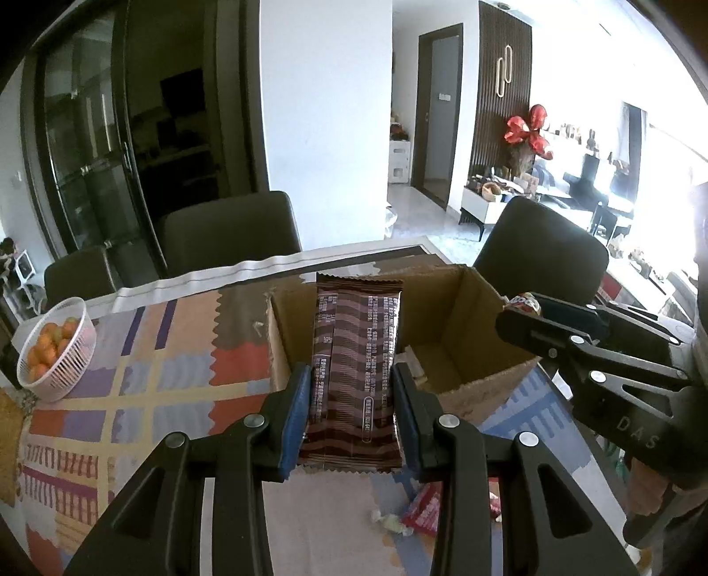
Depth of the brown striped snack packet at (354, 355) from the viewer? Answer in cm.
Depth: 12.1 cm.
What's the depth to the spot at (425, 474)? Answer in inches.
Maybe 2.6 in.
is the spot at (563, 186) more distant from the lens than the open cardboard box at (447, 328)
Yes
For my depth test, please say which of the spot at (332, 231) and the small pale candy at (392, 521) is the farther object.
The spot at (332, 231) lies farther out.
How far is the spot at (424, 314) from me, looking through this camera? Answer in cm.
Approximately 33.7 cm.
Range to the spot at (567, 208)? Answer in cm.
218.9 cm.
